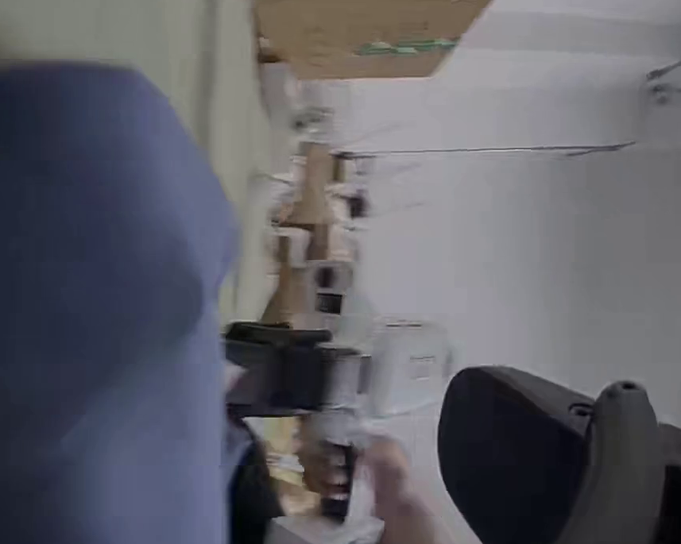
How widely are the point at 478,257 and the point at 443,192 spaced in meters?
0.548

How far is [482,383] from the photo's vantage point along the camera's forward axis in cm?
9.1

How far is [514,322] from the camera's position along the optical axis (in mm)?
3457

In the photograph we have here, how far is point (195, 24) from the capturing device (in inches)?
10.28

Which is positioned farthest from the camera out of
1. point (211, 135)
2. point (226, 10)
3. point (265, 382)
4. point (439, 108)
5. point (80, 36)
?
point (439, 108)

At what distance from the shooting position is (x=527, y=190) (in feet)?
10.958

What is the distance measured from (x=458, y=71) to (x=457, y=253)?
1.288 metres

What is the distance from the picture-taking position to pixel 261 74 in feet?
3.267

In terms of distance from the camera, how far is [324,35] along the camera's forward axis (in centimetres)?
86.5

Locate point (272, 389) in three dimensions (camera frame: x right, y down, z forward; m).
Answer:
(-0.036, 0.068, 0.258)

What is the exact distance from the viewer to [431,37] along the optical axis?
913 mm

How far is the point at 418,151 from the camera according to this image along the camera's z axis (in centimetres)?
318.2

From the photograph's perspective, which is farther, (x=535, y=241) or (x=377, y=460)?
(x=535, y=241)

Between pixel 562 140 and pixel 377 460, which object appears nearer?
pixel 377 460

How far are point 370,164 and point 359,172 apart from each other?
98 mm

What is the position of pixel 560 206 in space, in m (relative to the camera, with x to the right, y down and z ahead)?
(1.768, -0.406, 3.402)

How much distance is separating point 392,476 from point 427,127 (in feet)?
9.810

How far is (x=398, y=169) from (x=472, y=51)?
1030 mm

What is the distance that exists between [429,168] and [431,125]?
0.307 meters

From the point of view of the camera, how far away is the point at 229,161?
449 millimetres

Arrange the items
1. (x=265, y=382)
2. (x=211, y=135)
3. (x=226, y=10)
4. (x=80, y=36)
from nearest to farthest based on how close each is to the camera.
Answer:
(x=80, y=36)
(x=265, y=382)
(x=211, y=135)
(x=226, y=10)

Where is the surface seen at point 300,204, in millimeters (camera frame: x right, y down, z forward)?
(-164, -282, 1888)

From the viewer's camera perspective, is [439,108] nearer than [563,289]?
Yes
